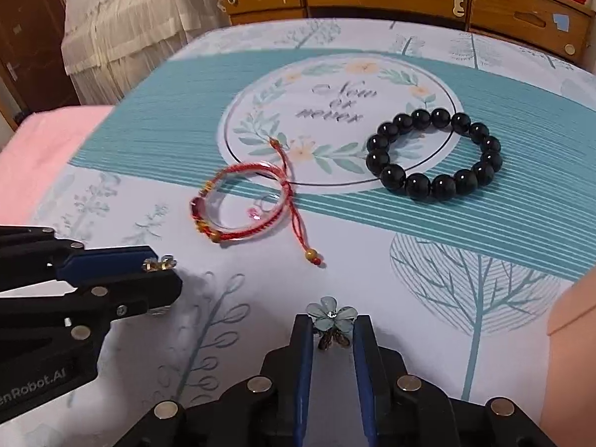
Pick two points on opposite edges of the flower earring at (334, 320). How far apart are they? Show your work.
Real span ≈ 2.4 cm
Edge pixels: (326, 296), (343, 347)
Span in the image = √((343 − 326)² + (347 − 296)²) = 54 px
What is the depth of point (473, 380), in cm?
12.0
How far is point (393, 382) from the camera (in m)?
0.078
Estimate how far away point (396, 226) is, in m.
0.166
